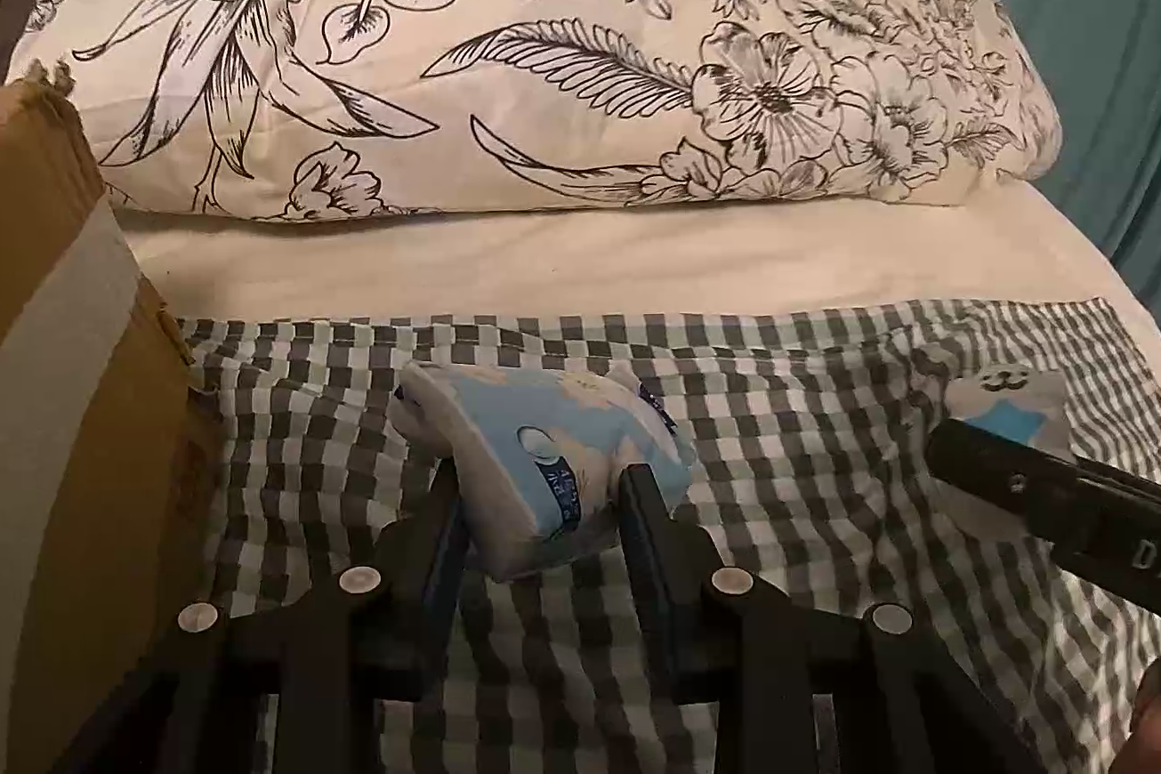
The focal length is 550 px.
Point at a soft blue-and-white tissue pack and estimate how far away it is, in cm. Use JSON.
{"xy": [542, 447], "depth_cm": 11.1}
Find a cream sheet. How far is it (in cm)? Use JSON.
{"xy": [1006, 246], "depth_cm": 31.7}
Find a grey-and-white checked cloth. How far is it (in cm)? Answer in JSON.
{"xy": [542, 768], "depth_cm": 12.1}
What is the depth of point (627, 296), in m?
0.259
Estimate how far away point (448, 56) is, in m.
0.226
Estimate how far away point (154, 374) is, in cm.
13.1
